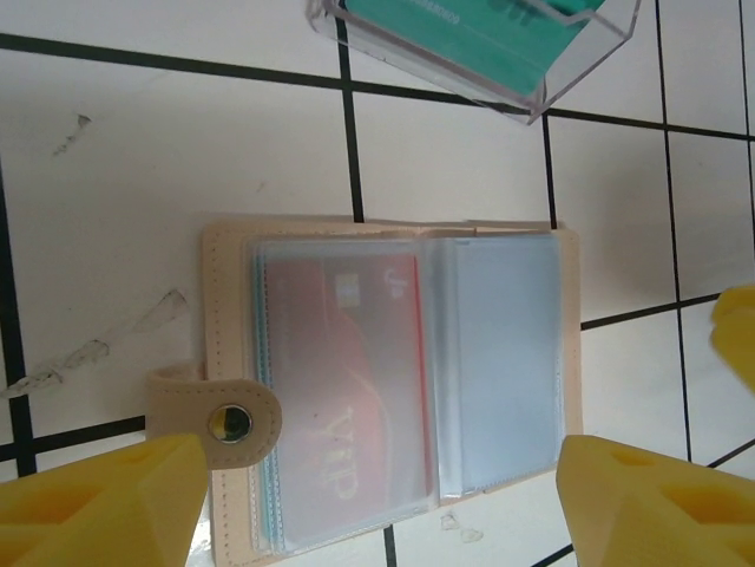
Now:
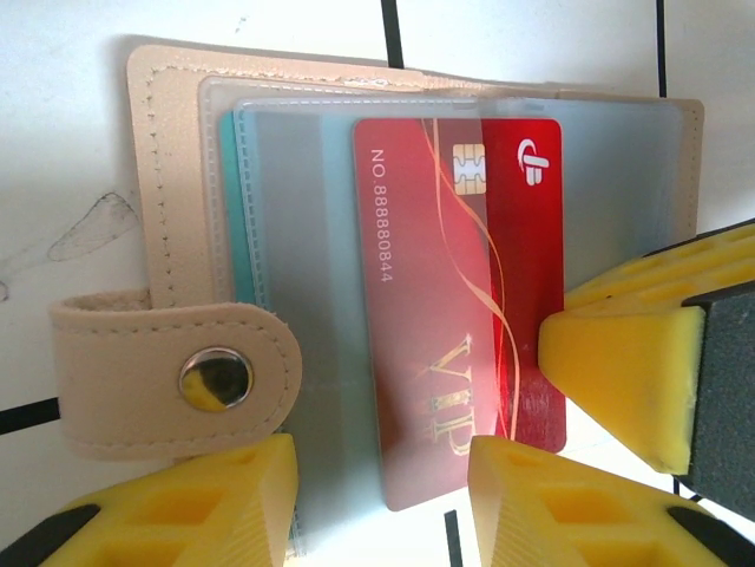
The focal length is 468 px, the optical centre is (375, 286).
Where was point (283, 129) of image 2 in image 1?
[291, 265]
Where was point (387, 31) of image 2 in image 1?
[357, 199]
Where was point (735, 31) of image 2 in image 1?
[608, 179]
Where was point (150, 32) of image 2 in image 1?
[215, 211]
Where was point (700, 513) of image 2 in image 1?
on the gripper
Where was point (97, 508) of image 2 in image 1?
on the gripper
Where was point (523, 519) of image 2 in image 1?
on the gripper
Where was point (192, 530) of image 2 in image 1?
on the gripper
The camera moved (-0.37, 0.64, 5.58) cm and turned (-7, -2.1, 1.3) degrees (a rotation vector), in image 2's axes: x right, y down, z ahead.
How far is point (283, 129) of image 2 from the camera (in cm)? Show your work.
In image 1: (291, 265)
Lens distortion: small
With the camera's turn undone = (291, 265) rotated by (7, 2.1, -1.3) degrees = (307, 209)
Shift in y = 209 - 129 = 80 px
Pixels from centre = 209 - 286 = -77 px
Depth = (focal length * move down - pixels from centre * move ahead) / shift = (468 * 0.64 - (-77) * 5.58) / 80 = (299.52 - (-429.66)) / 80 = 729.18 / 80 = 9.1 cm
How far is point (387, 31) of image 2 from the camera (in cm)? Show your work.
In image 1: (357, 199)
Lens distortion: small
With the camera's turn undone = (357, 199) rotated by (7, 2.1, -1.3) degrees = (371, 139)
Shift in y = 139 - 31 = 108 px
Pixels from centre = 139 - 286 = -147 px
Depth = (focal length * move down - pixels from centre * move ahead) / shift = (468 * 0.64 - (-147) * 5.58) / 108 = (299.52 - (-820.26)) / 108 = 1119.78 / 108 = 10.4 cm
